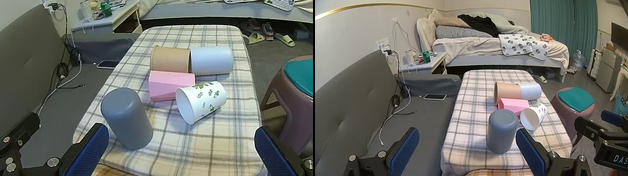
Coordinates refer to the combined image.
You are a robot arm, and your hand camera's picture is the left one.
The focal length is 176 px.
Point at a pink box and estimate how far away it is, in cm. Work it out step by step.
Location: (169, 84)
Edges: (171, 72), (171, 100)
Apparent span = 100 - 72 = 28 px
Physical span ~ 5.9 cm
Distance from the camera = focal length * physical span / apparent span = 176 * 5.9 / 28 = 37.1 cm
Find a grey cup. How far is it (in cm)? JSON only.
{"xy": [126, 118], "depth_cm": 25.2}
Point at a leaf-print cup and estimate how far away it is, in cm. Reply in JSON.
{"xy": [200, 101], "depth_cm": 30.3}
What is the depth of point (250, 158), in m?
0.257
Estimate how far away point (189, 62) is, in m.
0.408
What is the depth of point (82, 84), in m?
0.789
